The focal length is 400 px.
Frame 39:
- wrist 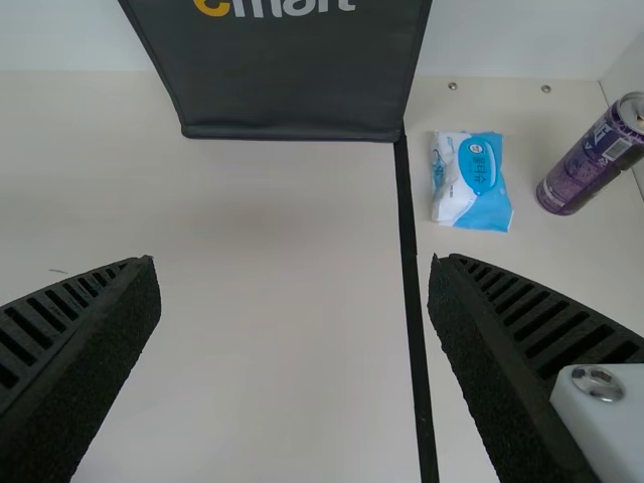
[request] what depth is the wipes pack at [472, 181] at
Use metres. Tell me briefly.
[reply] Around 0.453 m.
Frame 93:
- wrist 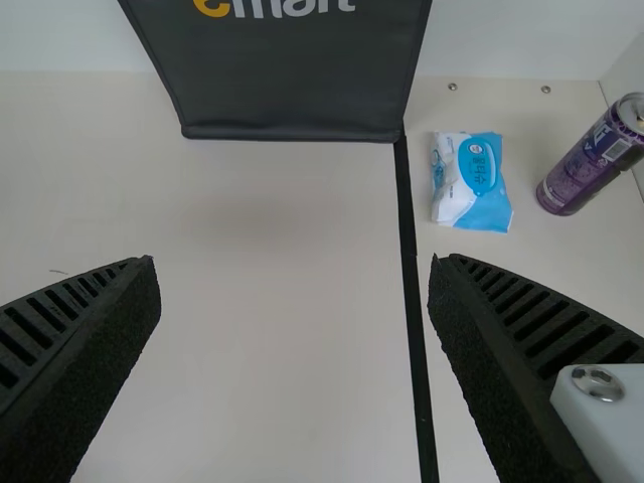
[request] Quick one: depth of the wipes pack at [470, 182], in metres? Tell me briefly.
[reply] Looks like 0.453 m.
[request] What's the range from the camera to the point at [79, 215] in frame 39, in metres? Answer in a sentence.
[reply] It's about 0.489 m away.
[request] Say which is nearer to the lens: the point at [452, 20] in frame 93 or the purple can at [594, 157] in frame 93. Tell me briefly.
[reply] The purple can at [594, 157] in frame 93, I think.
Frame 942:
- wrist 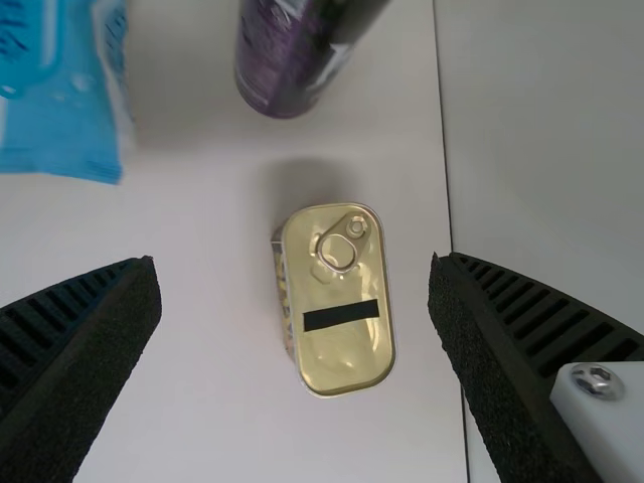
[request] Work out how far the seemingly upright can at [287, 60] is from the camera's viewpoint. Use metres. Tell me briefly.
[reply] About 0.169 m from the camera.
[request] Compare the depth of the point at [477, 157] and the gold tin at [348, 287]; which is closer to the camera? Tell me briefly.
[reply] Going with the gold tin at [348, 287].
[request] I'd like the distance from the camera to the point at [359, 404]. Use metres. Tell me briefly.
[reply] 0.265 m from the camera.
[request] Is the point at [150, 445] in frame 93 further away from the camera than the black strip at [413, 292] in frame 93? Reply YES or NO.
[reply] NO
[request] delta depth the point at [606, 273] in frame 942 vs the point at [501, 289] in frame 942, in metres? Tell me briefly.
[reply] About 0.096 m further away.
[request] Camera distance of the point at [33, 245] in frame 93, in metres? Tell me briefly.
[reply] Somewhere near 0.472 m.
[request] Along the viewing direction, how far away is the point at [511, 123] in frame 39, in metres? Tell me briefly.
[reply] Close to 0.562 m.
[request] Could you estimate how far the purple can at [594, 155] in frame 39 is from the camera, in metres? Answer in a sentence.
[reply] The purple can at [594, 155] in frame 39 sits about 0.404 m away.
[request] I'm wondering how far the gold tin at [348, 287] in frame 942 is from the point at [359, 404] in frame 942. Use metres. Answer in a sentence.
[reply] The distance is about 0.115 m.
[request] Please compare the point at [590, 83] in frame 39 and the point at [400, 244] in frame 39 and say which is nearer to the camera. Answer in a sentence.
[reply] It looks like the point at [400, 244] in frame 39 is nearer.
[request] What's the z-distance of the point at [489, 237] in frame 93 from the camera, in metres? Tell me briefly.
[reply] Roughly 0.485 m from the viewpoint.
